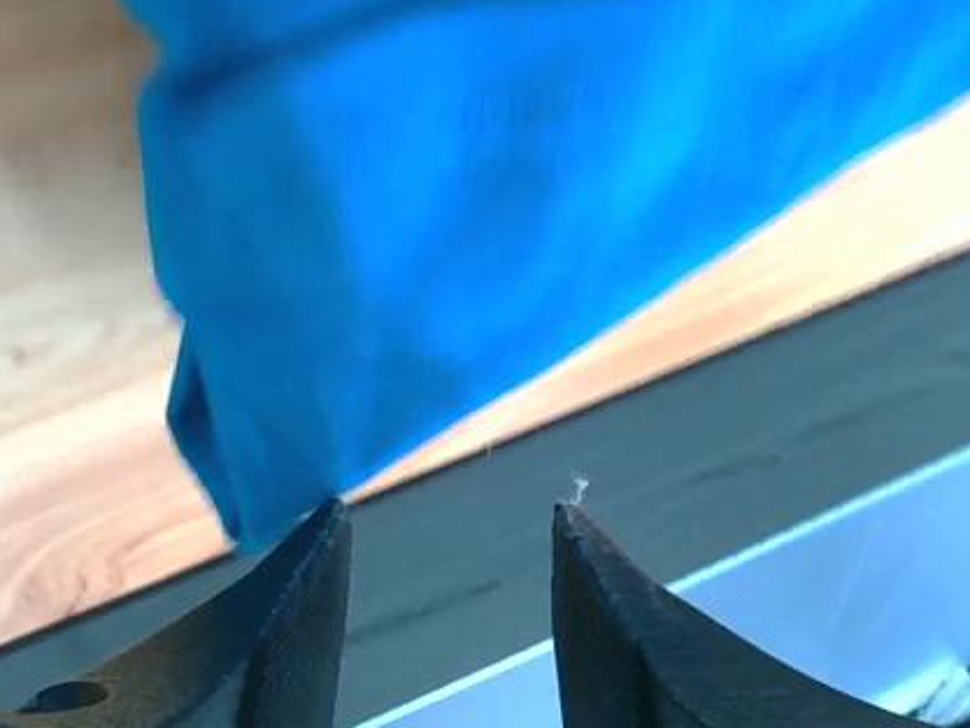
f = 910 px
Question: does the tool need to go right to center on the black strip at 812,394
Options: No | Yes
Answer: Yes

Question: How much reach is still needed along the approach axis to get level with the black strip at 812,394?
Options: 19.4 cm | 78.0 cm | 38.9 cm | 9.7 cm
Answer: 9.7 cm

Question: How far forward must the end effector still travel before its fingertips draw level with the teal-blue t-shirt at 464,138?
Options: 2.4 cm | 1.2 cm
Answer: 2.4 cm

